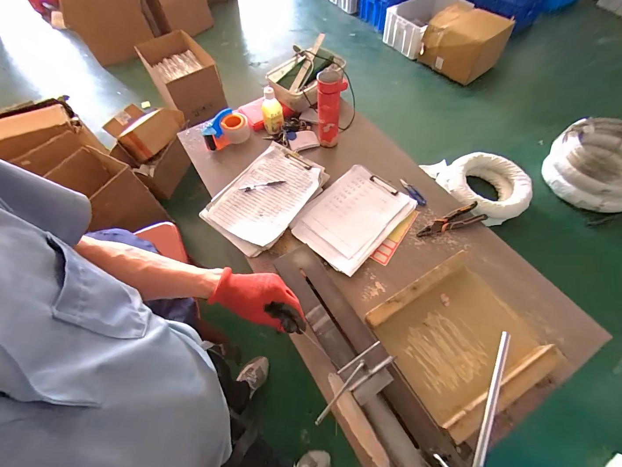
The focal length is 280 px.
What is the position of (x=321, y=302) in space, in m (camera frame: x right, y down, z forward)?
(0.023, 0.157, 0.643)

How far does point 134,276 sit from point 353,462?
102.4 cm

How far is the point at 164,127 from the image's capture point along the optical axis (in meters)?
1.534

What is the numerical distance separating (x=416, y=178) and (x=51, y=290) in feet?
2.814

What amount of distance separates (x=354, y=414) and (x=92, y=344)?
0.505 meters

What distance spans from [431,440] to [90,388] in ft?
1.746

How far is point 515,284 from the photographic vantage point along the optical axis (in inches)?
26.43

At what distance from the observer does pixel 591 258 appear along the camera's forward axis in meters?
1.352

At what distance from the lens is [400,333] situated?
629 millimetres

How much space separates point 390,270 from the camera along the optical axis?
2.348ft

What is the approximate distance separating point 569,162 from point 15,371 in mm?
1841

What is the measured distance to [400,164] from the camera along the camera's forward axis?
894 millimetres

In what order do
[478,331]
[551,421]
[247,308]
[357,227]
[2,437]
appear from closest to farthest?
[2,437]
[247,308]
[478,331]
[357,227]
[551,421]

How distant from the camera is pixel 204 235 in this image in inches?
65.84

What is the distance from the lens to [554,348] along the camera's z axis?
551 millimetres

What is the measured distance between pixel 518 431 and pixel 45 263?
1.769m

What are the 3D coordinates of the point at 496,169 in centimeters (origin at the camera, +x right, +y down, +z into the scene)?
(92.4, -31.8, 141.3)

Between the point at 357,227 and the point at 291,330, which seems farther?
the point at 357,227

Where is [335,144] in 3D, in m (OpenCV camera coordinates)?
(0.079, -0.289, 0.923)

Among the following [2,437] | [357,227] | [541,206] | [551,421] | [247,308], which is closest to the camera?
[2,437]

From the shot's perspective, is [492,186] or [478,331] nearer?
[478,331]

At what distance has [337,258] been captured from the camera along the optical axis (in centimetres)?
71.8

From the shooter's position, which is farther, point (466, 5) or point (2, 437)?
point (466, 5)
